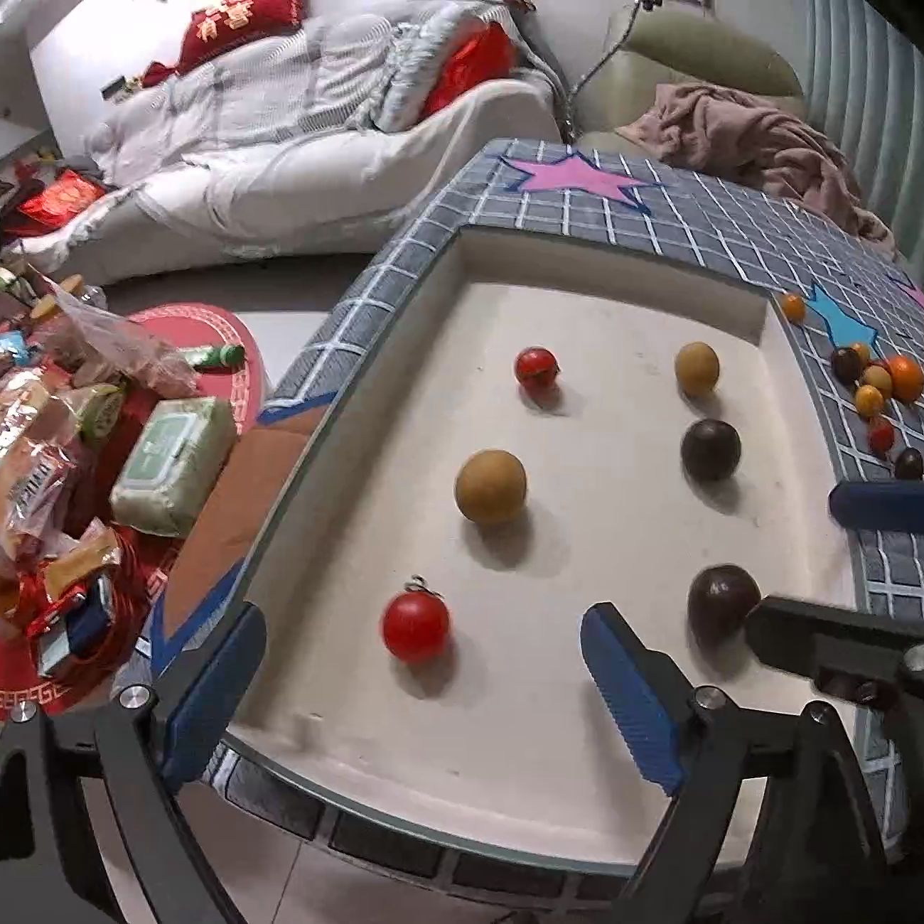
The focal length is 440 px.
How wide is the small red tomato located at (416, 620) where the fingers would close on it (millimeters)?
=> Probably around 22 millimeters.
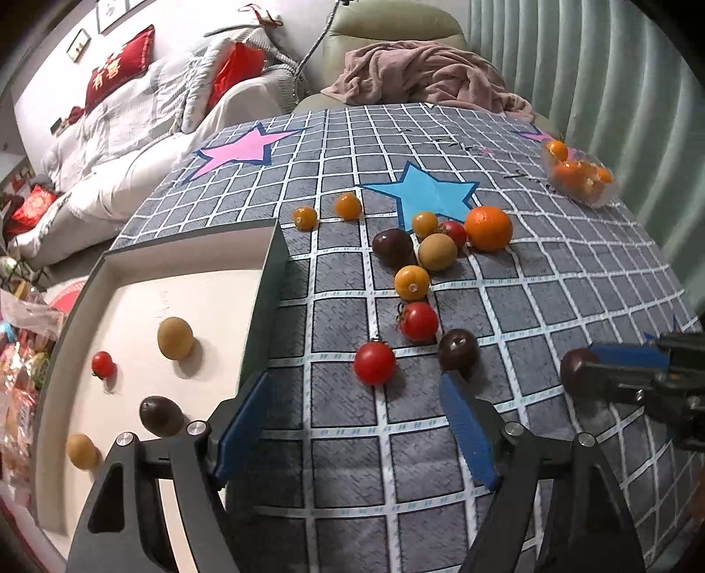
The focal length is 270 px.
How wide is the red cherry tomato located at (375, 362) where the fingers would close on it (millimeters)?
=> Probably around 21 millimeters.
